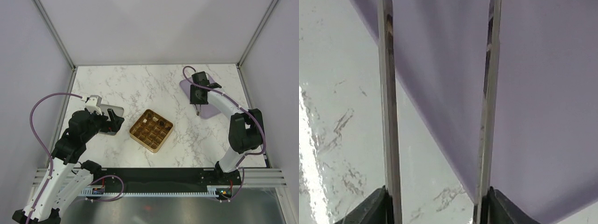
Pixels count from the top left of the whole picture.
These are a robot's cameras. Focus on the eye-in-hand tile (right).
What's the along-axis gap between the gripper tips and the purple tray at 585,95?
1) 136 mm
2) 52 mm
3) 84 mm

3)

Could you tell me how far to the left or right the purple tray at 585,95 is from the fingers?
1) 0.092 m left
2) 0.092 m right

2)

